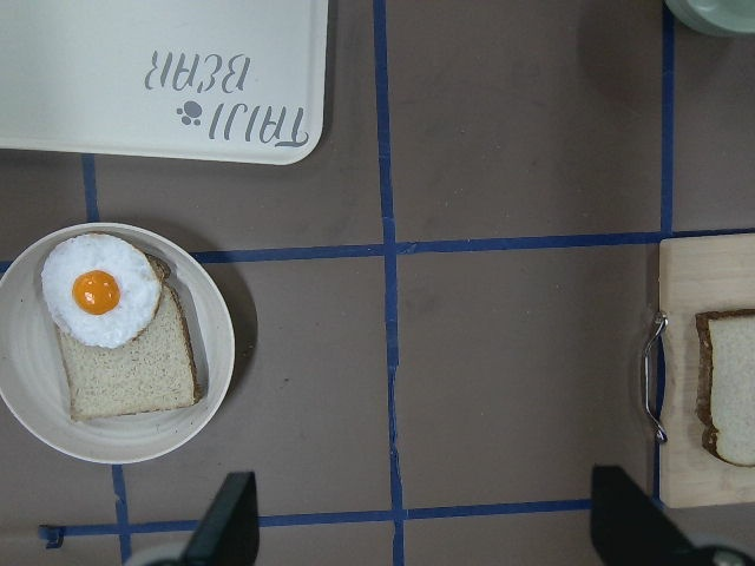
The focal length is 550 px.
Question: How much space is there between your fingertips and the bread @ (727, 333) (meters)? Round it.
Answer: 0.40 m.

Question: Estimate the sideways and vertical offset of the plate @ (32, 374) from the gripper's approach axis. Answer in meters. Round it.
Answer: 0.30 m left, then 0.05 m down.

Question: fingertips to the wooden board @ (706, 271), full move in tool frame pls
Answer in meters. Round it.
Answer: 0.26 m right, then 0.03 m up, then 0.30 m forward.

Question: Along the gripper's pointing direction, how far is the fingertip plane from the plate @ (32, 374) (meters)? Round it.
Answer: 0.29 m.

